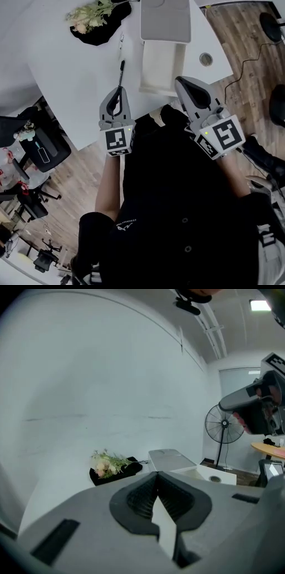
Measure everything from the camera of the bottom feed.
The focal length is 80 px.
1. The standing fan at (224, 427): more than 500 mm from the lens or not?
Yes.
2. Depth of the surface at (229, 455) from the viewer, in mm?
I'd estimate 1308 mm.
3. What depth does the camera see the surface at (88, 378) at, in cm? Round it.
It's about 38 cm away.
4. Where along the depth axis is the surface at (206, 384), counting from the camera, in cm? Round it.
The surface at (206, 384) sits about 144 cm away.
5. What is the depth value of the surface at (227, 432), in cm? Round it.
I'd say 119 cm.
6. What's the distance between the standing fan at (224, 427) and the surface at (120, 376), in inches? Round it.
My estimate is 75 in.
